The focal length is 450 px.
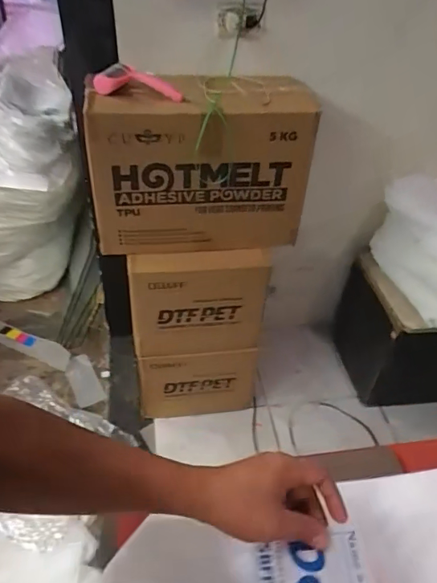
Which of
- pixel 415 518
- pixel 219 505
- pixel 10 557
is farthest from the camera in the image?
pixel 10 557

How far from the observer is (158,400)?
4.927ft

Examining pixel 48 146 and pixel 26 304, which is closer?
pixel 48 146

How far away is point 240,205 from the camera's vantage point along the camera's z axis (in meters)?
1.151

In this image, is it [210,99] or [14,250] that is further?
[14,250]

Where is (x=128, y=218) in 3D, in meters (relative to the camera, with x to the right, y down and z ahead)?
(-0.226, -0.184, 1.132)

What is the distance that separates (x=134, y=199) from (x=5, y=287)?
47.82 inches

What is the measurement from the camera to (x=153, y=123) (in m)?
0.942

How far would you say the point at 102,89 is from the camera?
3.243ft

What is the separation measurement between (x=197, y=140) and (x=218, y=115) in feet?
0.231

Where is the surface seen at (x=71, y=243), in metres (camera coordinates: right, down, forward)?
(-0.608, -0.197, 1.866)

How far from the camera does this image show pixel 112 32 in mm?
1198

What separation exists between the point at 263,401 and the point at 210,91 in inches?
43.68

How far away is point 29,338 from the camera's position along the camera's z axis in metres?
1.892

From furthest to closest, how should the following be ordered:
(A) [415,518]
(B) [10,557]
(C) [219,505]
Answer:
(B) [10,557]
(A) [415,518]
(C) [219,505]

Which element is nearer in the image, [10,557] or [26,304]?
[10,557]

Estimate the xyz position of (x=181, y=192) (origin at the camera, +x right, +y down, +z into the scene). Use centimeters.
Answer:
(-8.8, -23.9, 109.1)

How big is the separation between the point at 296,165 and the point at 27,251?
124.6 centimetres

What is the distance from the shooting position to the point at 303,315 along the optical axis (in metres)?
1.926

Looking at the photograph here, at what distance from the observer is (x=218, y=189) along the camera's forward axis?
1.106m

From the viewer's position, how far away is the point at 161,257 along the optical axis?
119.8 centimetres

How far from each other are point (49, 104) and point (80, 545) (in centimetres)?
172.0

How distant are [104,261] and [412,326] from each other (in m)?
0.995
